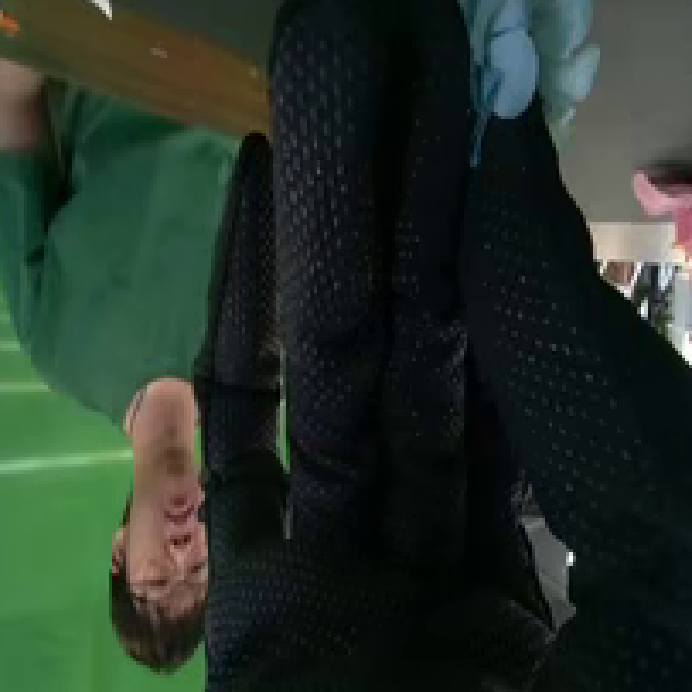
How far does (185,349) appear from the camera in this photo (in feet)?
2.38

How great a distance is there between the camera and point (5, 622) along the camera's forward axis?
1007 mm

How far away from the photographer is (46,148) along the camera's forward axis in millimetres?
679

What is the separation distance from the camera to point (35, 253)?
67.1 centimetres

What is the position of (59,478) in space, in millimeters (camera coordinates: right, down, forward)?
(-754, 198, 1038)

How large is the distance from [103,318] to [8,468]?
556mm

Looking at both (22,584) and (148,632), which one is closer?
(148,632)

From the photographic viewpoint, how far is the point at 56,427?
1023mm

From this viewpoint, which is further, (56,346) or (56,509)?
(56,509)

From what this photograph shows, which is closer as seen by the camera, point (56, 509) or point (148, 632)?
point (148, 632)

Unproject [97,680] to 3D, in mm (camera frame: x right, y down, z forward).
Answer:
(-718, 544, 1129)

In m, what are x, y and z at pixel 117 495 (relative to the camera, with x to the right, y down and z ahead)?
(-0.650, 0.241, 1.118)

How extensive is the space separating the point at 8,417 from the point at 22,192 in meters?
0.49

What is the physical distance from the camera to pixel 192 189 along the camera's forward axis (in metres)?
0.69

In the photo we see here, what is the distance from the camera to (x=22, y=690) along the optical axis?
1.04m

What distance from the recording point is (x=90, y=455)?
107.0 cm

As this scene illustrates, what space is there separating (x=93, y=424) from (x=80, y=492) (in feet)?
0.36

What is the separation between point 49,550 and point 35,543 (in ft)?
0.10

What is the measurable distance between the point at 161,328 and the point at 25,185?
244mm

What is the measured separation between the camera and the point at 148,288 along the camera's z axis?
68.4 centimetres

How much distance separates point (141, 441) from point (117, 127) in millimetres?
304
